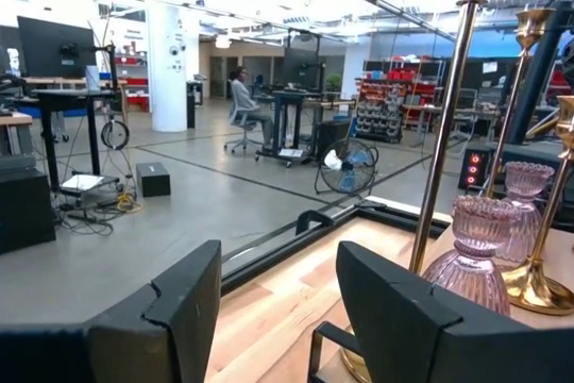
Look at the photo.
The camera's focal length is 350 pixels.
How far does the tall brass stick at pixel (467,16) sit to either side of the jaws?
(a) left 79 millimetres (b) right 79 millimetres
b
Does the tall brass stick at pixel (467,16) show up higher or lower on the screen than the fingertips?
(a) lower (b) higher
b
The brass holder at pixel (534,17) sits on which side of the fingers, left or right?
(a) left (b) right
b
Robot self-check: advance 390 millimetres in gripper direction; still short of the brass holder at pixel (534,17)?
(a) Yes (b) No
b
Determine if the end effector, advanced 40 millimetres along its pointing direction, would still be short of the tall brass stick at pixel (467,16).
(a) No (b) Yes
b
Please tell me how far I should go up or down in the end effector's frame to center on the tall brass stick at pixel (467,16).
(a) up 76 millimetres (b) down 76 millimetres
a
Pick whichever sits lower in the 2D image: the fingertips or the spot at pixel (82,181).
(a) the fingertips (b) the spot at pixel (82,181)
a
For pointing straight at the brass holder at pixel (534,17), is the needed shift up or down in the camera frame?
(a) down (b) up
b
